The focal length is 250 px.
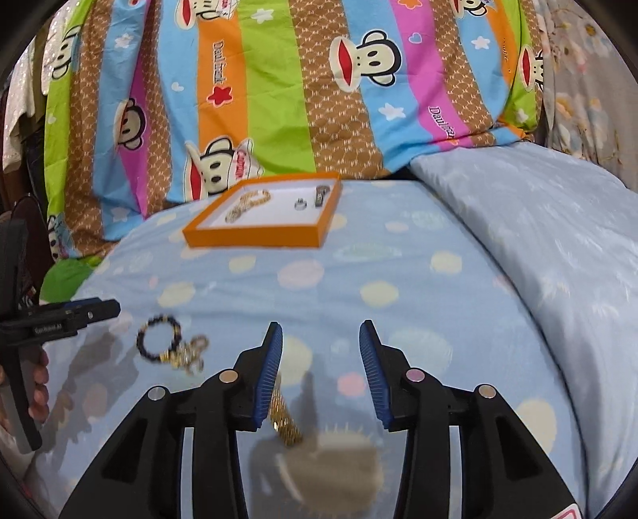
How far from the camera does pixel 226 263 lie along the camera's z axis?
29.2 centimetres

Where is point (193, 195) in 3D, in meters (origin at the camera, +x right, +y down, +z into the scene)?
(-0.322, -0.185, 0.548)

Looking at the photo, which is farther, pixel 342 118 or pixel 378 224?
pixel 342 118

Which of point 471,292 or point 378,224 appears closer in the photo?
point 471,292

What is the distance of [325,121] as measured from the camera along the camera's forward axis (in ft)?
1.630

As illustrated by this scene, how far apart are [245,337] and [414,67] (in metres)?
0.729

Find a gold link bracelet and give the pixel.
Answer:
[285,423]

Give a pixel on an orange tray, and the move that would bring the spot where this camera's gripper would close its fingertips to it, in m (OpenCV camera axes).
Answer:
(255, 236), offset (-0.081, -0.076, 0.170)

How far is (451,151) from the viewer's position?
448mm

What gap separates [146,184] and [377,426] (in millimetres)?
791

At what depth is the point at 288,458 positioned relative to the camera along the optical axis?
12.0 cm

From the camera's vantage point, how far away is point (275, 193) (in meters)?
0.458

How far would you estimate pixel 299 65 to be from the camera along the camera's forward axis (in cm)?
47.7

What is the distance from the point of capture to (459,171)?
1.183 feet

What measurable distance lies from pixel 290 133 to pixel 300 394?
53.4 centimetres

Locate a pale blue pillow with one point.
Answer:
[538,240]

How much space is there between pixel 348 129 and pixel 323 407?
545 millimetres

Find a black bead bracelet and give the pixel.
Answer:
[156, 337]

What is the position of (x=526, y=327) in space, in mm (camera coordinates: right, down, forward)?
(183, 52, 158)

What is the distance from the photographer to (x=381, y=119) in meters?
0.494

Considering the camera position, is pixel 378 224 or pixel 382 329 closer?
pixel 382 329
